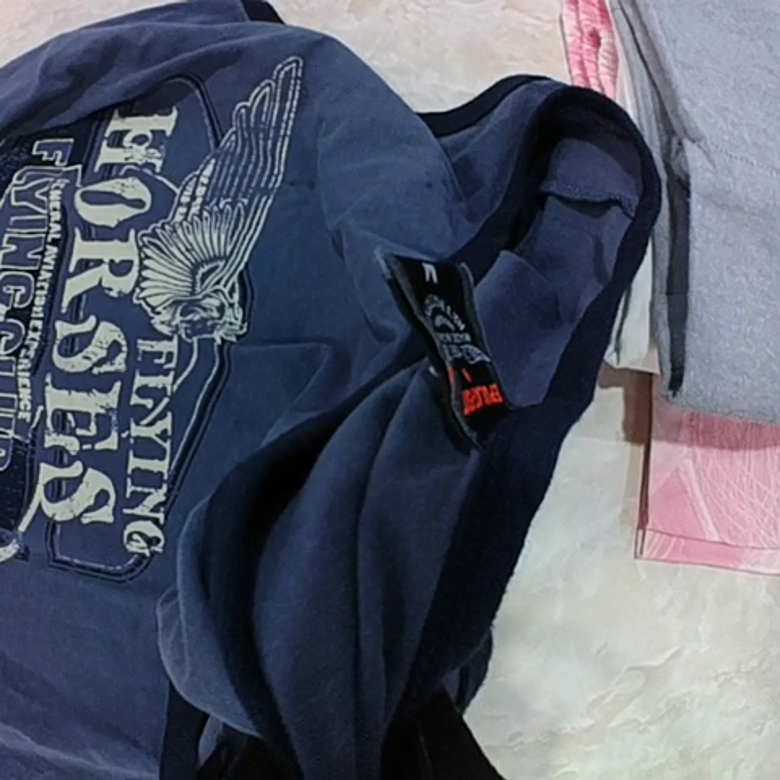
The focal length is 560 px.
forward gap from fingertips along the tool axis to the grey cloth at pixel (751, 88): 13.1 cm
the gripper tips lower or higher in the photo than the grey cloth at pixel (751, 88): lower
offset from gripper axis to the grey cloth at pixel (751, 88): right 15.9 cm, then up 12.9 cm
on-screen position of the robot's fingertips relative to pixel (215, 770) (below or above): above
